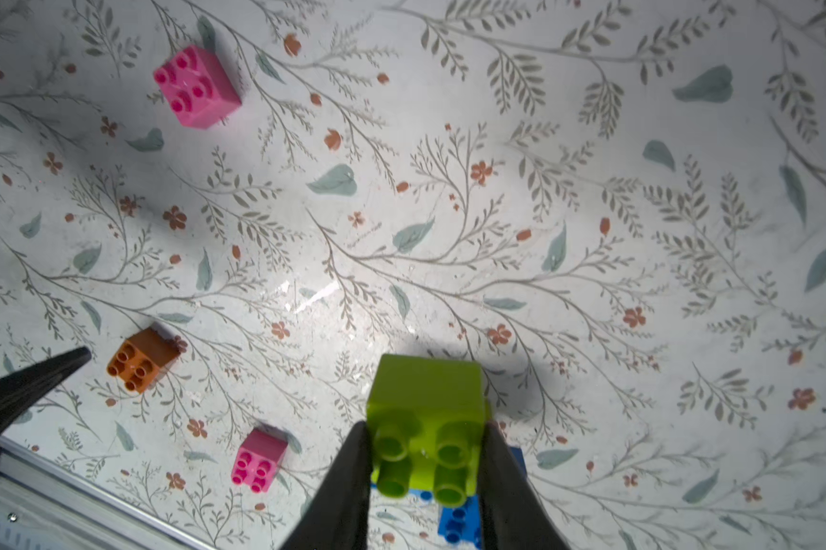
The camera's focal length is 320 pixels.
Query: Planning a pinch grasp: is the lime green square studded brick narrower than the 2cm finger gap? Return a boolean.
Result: false
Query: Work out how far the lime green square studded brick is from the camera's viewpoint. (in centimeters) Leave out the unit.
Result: 8.3
